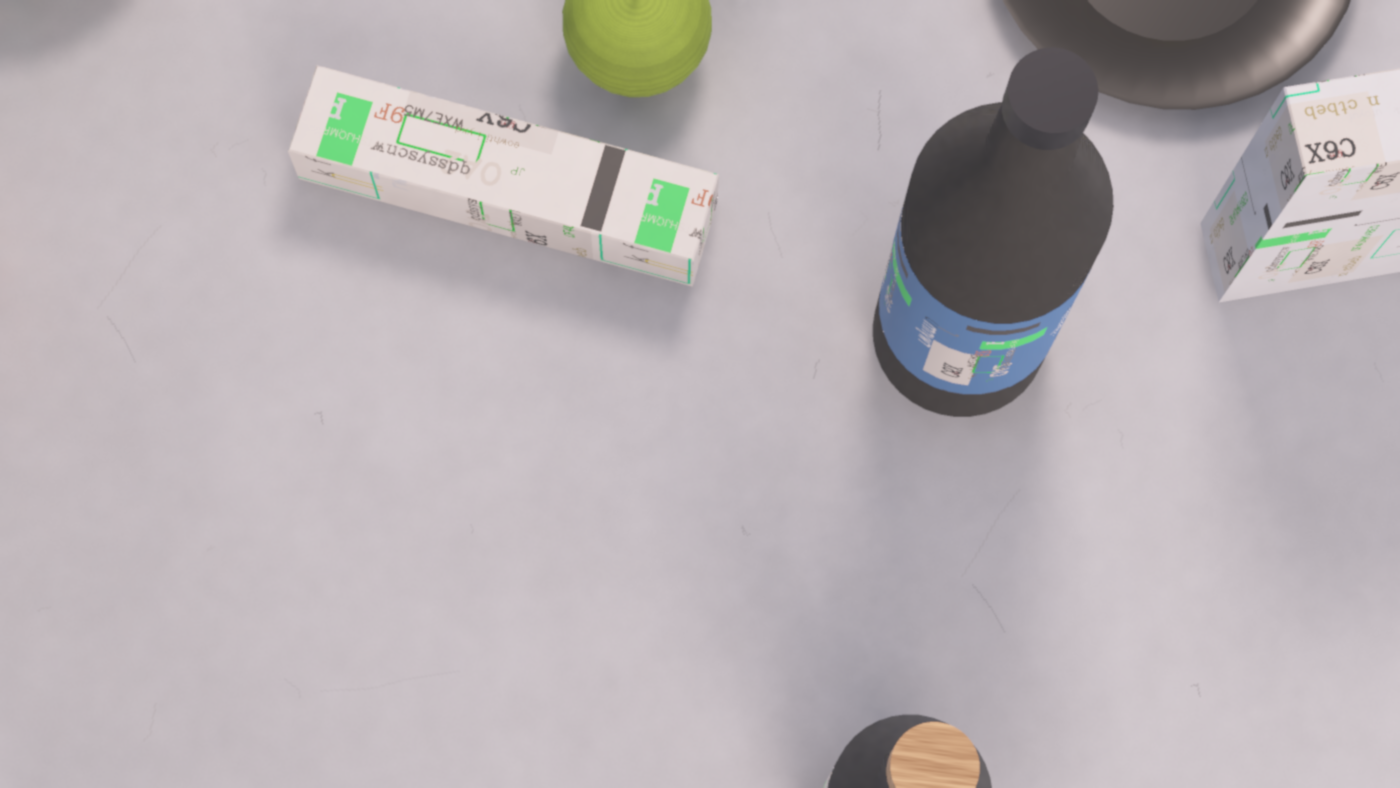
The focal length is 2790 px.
Operator: What's the depth to the bottle seen at (995, 241)? In cm, please. A rough figure will do. Answer in JSON.
Robot: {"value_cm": 100}
Operator: To grasp the box seen at (504, 175), what opening width is needed? In cm, please. A rough figure will do. Answer in JSON.
Robot: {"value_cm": 5}
Operator: Depth reading at the box seen at (504, 175)? In cm, please. A rough figure will do. Answer in JSON.
Robot: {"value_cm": 119}
Operator: real length of the box seen at (504, 175)? In cm, please. A rough figure will do. Answer in JSON.
Robot: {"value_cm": 18}
